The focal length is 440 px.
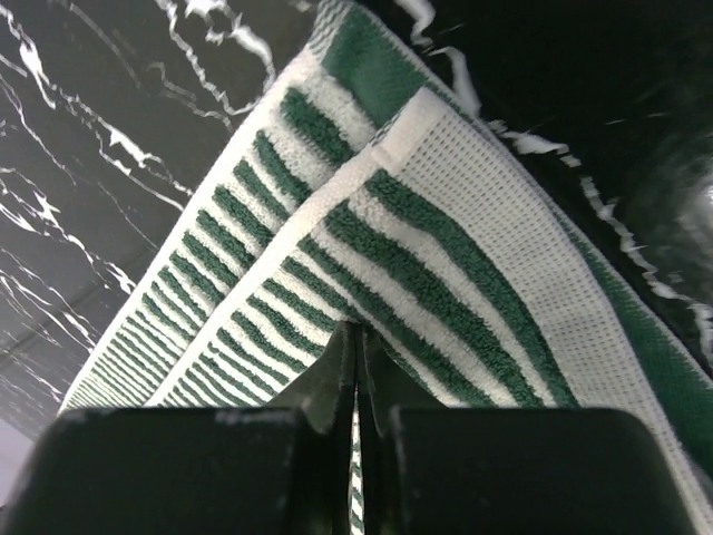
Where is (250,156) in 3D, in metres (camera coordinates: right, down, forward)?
(-0.032, -0.033, 0.126)

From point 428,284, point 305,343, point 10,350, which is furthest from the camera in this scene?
point 10,350

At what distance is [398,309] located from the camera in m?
0.133

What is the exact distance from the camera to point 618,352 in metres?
0.110

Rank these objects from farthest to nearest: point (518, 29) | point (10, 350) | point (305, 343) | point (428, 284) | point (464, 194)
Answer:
point (10, 350), point (305, 343), point (428, 284), point (464, 194), point (518, 29)

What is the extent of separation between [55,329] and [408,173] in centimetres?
32.3

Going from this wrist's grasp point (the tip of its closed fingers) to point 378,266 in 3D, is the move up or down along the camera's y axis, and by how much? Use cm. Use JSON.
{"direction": "up", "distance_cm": 2.1}

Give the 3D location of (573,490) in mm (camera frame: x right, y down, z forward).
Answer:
(15, 15, 30)

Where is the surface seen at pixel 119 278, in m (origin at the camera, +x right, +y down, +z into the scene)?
(-0.120, 0.003, 0.215)

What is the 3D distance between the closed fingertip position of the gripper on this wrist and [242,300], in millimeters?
52

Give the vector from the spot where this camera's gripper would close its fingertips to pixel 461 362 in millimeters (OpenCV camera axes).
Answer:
(33, 9, -13)

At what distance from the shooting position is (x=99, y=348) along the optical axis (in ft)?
0.936

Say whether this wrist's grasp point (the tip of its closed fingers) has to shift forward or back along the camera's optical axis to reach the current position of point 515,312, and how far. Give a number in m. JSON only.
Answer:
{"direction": "back", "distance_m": 0.033}

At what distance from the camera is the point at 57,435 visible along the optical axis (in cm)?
3.3

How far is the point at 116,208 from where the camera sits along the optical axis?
0.177 metres

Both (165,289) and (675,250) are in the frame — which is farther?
(165,289)

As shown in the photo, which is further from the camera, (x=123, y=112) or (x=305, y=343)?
(x=305, y=343)

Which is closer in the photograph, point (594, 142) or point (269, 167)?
point (594, 142)

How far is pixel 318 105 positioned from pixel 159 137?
0.063m

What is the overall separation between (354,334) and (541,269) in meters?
0.057

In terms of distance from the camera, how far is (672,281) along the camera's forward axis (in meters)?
0.095

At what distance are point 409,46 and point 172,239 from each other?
0.122 metres

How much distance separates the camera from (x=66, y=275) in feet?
0.798

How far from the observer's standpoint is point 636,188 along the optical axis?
86 millimetres

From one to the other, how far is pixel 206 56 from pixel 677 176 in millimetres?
111

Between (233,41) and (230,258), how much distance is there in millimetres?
77

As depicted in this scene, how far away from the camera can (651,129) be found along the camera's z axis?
7.9 centimetres
